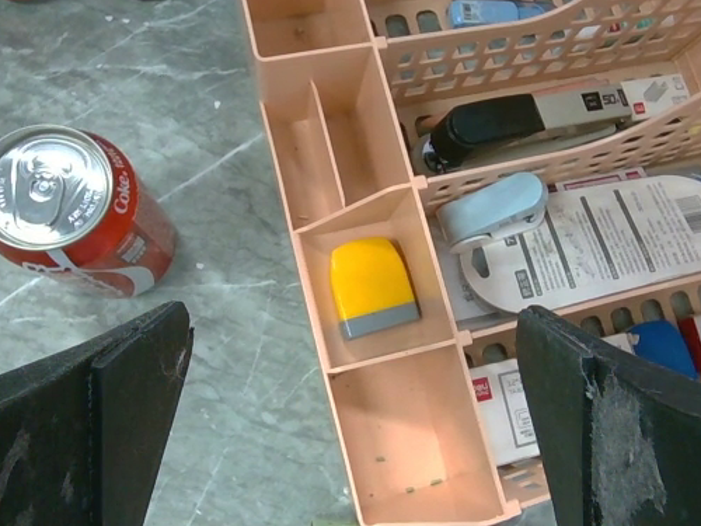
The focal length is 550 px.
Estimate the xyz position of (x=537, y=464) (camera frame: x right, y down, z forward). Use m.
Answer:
(0.104, 0.112, 0.303)

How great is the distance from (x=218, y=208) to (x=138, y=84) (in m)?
0.099

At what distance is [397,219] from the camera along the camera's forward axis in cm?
31.2

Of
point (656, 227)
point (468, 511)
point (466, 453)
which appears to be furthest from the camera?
point (656, 227)

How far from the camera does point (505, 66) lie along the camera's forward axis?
349mm

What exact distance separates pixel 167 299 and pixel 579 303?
0.783ft

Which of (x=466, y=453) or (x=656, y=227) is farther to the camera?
(x=656, y=227)

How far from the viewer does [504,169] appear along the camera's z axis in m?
0.286

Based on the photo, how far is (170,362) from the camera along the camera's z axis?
0.134 metres

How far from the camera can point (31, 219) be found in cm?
22.4

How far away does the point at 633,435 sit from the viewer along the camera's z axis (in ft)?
0.279

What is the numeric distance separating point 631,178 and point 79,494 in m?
0.369

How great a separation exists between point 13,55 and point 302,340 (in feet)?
0.850

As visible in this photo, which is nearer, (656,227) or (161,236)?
(161,236)

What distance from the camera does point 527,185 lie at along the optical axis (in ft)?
0.978

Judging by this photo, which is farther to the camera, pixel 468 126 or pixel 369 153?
pixel 369 153

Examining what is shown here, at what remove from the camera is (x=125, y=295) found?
12.65 inches

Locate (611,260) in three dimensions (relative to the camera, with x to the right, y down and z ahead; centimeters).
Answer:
(15.7, -0.2, 32.5)

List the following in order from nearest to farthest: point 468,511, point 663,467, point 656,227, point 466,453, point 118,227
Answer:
point 663,467 < point 118,227 < point 468,511 < point 466,453 < point 656,227

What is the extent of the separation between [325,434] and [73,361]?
9.92 inches

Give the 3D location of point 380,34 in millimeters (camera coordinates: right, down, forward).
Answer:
(21, -162, 385)

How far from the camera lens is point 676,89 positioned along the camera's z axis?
38.5 cm

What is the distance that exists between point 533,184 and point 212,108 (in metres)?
0.210
